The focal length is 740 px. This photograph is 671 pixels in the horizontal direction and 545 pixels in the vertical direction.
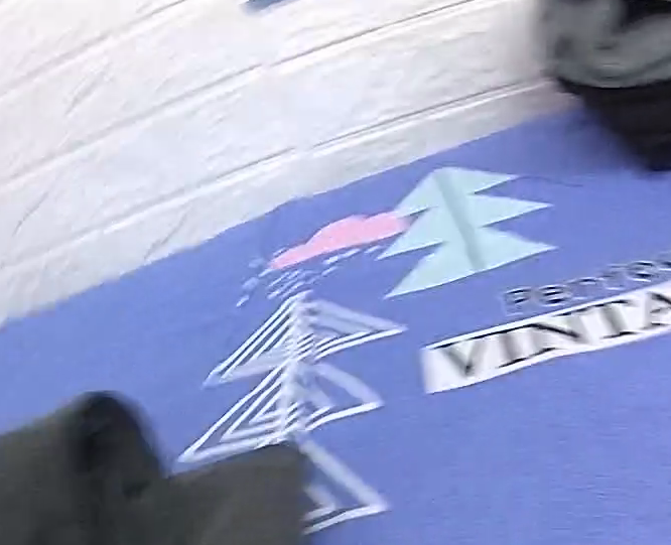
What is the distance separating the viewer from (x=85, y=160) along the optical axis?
632 millimetres

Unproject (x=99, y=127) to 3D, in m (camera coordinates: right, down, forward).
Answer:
(-0.198, -0.131, 0.620)

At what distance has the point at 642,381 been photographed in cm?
26.0

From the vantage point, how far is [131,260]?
668mm

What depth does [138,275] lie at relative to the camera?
57.5 centimetres

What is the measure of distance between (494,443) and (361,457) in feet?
0.171

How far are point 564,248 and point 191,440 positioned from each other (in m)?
0.203

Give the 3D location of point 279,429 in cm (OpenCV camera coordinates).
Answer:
(-2.3, 6.6, 31.3)

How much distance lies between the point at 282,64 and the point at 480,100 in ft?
0.527

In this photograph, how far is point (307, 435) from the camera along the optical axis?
302mm

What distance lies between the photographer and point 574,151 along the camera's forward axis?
0.456 meters

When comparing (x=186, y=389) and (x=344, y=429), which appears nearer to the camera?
(x=344, y=429)

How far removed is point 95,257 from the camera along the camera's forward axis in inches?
26.33

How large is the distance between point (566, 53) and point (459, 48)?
21.8cm

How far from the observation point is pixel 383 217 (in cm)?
47.9

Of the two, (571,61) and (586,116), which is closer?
(571,61)

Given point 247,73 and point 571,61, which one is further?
point 247,73

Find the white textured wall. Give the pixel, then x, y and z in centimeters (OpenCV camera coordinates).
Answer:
[16,73], at (-26.7, -18.4, 59.8)
